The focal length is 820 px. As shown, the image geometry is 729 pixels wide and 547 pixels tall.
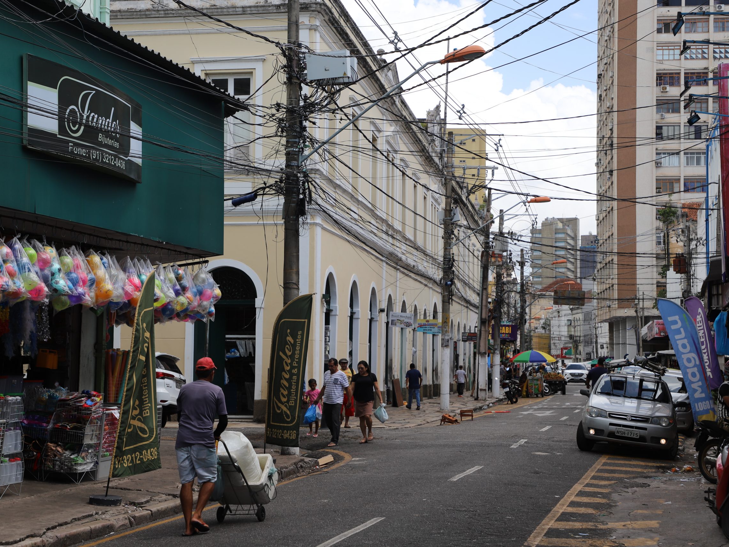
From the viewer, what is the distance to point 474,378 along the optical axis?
59987mm

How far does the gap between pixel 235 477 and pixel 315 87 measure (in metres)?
10.4

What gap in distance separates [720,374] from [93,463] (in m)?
11.4

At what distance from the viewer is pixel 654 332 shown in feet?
132

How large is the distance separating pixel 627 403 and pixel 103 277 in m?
10.9

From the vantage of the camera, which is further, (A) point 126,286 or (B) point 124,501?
(A) point 126,286

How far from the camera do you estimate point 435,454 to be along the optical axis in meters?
16.2

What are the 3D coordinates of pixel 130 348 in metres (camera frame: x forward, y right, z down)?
(10.14, -2.90, 0.93)

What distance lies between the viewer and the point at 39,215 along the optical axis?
11.0 meters

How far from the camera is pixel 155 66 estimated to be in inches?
547

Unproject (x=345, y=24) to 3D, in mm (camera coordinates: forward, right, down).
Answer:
(26618, -620, -8067)

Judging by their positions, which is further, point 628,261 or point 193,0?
point 628,261

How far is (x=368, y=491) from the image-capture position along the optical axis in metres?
11.4

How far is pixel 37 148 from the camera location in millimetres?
10952

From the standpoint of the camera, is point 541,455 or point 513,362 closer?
point 541,455

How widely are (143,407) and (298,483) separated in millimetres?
3336

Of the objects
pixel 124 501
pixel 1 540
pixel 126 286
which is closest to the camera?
pixel 1 540

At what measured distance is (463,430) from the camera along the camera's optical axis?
2239 cm

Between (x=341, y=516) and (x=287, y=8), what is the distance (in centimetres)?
1699

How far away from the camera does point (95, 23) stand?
1226cm

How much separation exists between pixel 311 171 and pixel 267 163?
4.31 feet

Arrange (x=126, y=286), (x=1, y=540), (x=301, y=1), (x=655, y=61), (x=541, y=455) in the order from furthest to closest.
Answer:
(x=655, y=61) → (x=301, y=1) → (x=541, y=455) → (x=126, y=286) → (x=1, y=540)

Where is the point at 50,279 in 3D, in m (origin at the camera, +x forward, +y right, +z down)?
(10.88, -4.19, 0.09)
